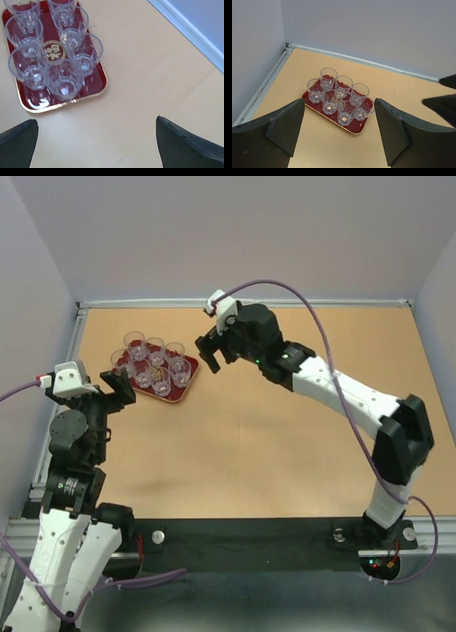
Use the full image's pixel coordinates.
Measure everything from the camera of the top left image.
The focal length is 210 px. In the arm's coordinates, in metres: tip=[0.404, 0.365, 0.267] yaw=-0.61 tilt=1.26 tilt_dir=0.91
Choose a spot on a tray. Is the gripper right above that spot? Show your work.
Tray: at (35, 104)
Going straight down, the gripper lands at: (80, 156)
Gap right in the picture ~ -0.085 m
Gap up in the picture ~ 0.089 m
Picture right, in the arm's axes = (cos(yaw), sin(yaw)) = (cos(-0.61), sin(-0.61)) = (0.820, -0.573)
Picture up, in the arm's axes = (-sin(yaw), cos(yaw)) = (0.573, 0.820)
Move = gap right * picture right + gap up * picture up = -0.085 * (0.820, -0.573) + 0.089 * (0.573, 0.820) = (-0.019, 0.122) m
New position = tip + move = (0.404, 0.365) + (-0.019, 0.122) = (0.385, 0.487) m
Length of the move = sqrt((-0.019)**2 + 0.122**2) = 0.123 m
Lined up (within 0.02 m)? 0.123 >= 0.02, so no
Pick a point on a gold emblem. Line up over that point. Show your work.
Gold emblem: at (53, 51)
Going straight down, the gripper lands at: (80, 156)
Gap right in the picture ~ -0.062 m
Gap up in the picture ~ 0.203 m
Picture right, in the arm's axes = (cos(yaw), sin(yaw)) = (cos(-0.61), sin(-0.61)) = (0.820, -0.573)
Picture up, in the arm's axes = (-sin(yaw), cos(yaw)) = (0.573, 0.820)
Move = gap right * picture right + gap up * picture up = -0.062 * (0.820, -0.573) + 0.203 * (0.573, 0.820) = (0.065, 0.202) m
New position = tip + move = (0.404, 0.365) + (0.065, 0.202) = (0.469, 0.567) m
Length of the move = sqrt(0.065**2 + 0.202**2) = 0.212 m
Lined up before the move (within 0.02 m)? 0.212 >= 0.02, so no
